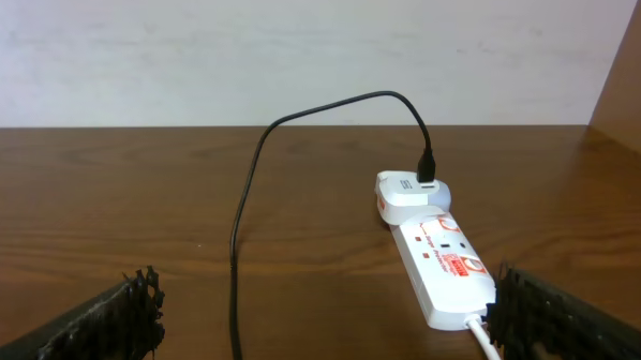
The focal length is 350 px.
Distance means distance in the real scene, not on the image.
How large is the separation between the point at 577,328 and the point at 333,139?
51.8 centimetres

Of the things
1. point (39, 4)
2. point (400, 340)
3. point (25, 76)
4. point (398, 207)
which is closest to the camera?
point (400, 340)

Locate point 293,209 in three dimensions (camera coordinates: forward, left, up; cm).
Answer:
(40.9, 3.2, -3.4)

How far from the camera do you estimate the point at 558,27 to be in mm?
566

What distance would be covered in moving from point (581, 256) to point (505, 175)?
161mm

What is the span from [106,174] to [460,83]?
576 millimetres

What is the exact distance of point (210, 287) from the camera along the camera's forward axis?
30.8 cm

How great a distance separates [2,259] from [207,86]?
1.180 ft

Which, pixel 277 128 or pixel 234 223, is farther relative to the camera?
pixel 277 128

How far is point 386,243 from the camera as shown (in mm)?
363

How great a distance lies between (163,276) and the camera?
317 millimetres

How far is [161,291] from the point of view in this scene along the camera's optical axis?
0.989 feet

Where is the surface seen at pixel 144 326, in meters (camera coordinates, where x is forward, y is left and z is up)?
(0.086, 0.044, -0.037)

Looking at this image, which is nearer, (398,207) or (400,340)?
(400,340)

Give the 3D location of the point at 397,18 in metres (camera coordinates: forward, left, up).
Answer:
(0.543, -0.120, 0.252)

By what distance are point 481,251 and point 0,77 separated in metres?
0.744

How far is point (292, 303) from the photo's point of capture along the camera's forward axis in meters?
0.295

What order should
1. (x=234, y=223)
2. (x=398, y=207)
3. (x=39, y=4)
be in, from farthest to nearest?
(x=39, y=4), (x=234, y=223), (x=398, y=207)

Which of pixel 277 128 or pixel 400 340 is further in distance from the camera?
pixel 277 128

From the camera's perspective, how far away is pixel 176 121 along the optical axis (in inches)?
23.80

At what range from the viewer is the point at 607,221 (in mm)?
411

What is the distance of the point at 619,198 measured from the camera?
451 mm

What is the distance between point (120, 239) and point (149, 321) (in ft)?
1.041
